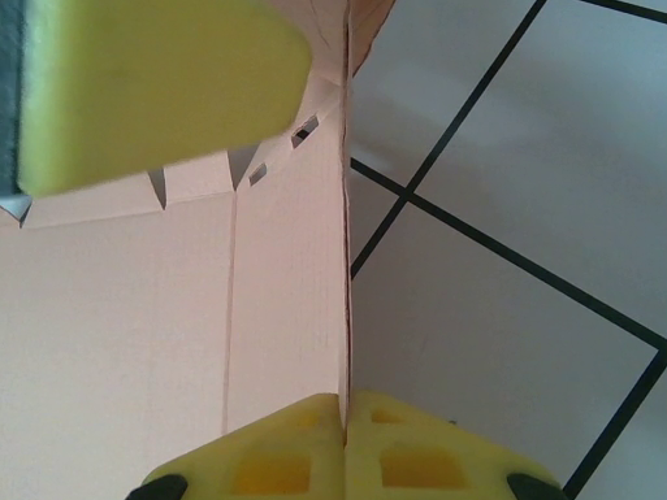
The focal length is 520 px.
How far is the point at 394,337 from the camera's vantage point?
18.7cm

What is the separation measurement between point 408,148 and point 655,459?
0.431 feet

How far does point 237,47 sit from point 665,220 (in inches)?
5.97

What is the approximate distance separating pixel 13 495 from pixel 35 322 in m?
0.080

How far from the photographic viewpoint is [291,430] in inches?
3.00

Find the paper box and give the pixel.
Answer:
[152, 330]

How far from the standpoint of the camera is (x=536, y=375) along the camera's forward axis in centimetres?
16.4

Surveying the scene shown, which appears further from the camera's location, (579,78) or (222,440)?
(579,78)

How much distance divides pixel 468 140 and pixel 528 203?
0.113ft

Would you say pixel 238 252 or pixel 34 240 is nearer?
pixel 238 252

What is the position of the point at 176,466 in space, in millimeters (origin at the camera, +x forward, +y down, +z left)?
(67, 28, 20)

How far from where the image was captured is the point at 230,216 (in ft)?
0.735

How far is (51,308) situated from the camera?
0.258 m

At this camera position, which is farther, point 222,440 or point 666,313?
point 666,313

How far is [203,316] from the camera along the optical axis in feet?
0.716

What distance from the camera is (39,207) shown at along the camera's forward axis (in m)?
0.277

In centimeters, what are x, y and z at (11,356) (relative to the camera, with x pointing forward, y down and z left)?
(26.3, 5.5, 16.6)

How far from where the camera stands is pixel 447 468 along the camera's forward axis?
0.231 ft
